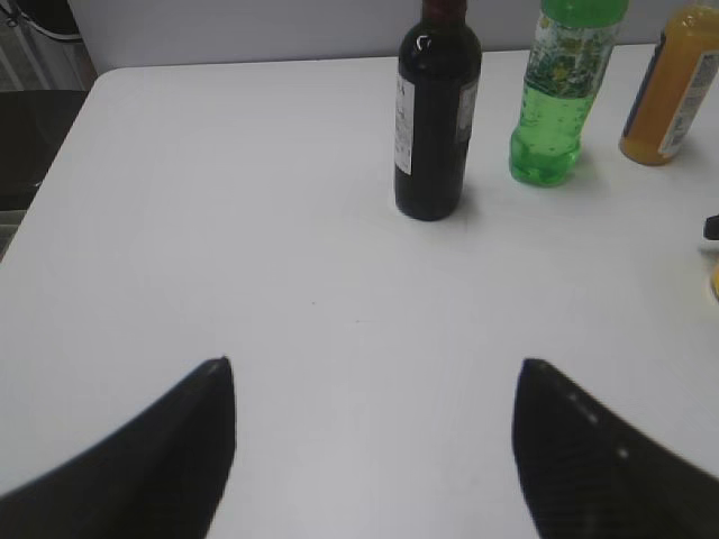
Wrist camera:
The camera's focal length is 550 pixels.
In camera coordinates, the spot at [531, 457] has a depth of 108 millimetres.
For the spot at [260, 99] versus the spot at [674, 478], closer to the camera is the spot at [674, 478].
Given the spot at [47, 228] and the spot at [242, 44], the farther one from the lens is the spot at [242, 44].
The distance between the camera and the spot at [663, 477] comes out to 74 millimetres.
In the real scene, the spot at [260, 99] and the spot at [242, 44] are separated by 90 millimetres, point to point.
